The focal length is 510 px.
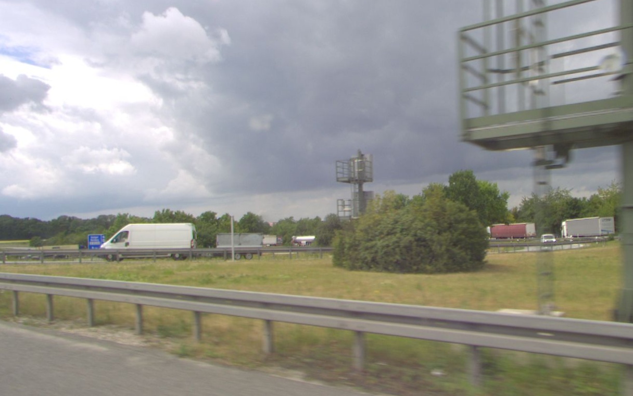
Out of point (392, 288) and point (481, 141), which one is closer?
point (481, 141)

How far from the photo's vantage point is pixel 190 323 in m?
8.59

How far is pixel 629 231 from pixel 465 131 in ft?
6.74

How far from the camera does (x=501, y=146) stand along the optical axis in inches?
241

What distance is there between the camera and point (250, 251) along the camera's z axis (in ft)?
120

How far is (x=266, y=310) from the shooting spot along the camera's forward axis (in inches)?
241

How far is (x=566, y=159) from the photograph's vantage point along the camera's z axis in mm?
6320

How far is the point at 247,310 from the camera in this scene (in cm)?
636

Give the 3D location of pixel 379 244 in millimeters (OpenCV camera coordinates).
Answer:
(2677, 1862, 21255)

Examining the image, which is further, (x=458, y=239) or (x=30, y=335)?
(x=458, y=239)

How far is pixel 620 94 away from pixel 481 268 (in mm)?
18659

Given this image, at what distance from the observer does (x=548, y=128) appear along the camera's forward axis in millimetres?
5068

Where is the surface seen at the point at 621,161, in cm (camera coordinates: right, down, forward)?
(331, -39, 521)

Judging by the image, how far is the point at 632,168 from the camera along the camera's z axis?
5.10m

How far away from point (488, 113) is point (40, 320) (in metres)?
7.90

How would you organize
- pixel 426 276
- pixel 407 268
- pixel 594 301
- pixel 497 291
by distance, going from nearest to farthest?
pixel 594 301 < pixel 497 291 < pixel 426 276 < pixel 407 268

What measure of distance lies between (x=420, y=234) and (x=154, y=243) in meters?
20.7

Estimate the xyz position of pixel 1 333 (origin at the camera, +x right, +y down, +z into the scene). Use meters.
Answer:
(-4.61, 1.95, 8.18)

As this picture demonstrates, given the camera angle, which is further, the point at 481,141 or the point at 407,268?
the point at 407,268

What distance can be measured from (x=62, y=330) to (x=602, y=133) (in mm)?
7928

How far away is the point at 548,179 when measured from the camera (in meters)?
6.42

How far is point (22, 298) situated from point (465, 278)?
13.2 meters

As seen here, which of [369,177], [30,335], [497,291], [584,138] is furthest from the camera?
[369,177]
